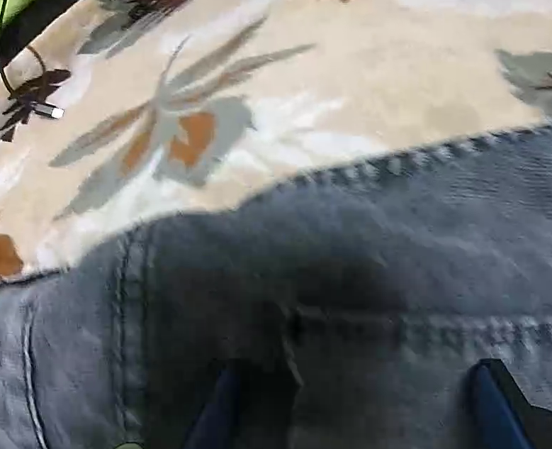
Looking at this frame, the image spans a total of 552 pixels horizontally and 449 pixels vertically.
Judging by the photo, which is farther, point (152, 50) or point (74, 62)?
point (74, 62)

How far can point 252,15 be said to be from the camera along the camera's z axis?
272 mm

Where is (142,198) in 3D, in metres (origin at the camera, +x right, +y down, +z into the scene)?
(-0.065, -0.013, 0.206)

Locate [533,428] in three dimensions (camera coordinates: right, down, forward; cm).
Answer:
(5.1, 4.1, 7.0)

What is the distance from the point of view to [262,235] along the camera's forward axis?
0.122m

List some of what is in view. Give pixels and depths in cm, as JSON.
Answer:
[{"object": "leaf-print blanket", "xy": [390, 67], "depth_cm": 20.1}, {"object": "jeans", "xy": [495, 301], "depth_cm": 10.8}]

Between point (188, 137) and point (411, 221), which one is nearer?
point (411, 221)

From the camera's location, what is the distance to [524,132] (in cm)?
12.7

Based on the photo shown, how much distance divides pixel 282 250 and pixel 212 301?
0.024m

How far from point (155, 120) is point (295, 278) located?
16.7cm

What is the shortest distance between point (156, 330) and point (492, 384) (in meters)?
0.090

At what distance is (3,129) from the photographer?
32.4 cm

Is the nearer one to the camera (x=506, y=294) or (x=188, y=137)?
(x=506, y=294)

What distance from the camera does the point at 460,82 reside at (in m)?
0.182

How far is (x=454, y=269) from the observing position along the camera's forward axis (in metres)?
0.113

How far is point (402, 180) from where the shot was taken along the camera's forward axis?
0.424ft

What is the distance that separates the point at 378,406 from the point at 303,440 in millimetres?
20

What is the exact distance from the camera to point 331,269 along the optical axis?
11.5 centimetres
